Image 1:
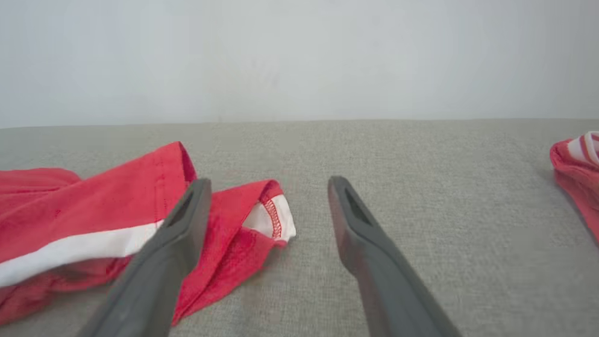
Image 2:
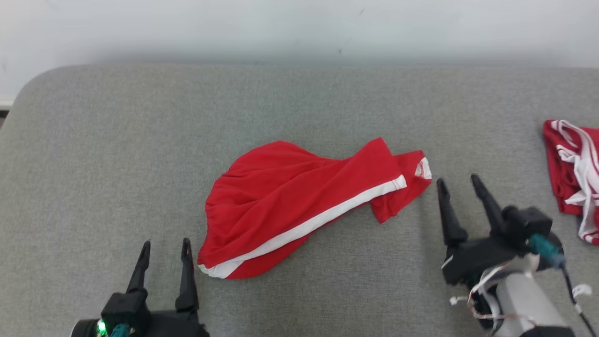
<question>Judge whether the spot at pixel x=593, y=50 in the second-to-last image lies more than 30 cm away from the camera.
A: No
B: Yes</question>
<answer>B: Yes</answer>
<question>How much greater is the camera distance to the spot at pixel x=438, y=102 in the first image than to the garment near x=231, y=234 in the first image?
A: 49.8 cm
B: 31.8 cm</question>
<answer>B: 31.8 cm</answer>
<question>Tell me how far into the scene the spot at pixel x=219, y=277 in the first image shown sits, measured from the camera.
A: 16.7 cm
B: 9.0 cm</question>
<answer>A: 16.7 cm</answer>
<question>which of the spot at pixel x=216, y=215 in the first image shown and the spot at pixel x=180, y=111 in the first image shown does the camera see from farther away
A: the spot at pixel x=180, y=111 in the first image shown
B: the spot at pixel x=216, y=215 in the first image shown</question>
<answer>A: the spot at pixel x=180, y=111 in the first image shown</answer>
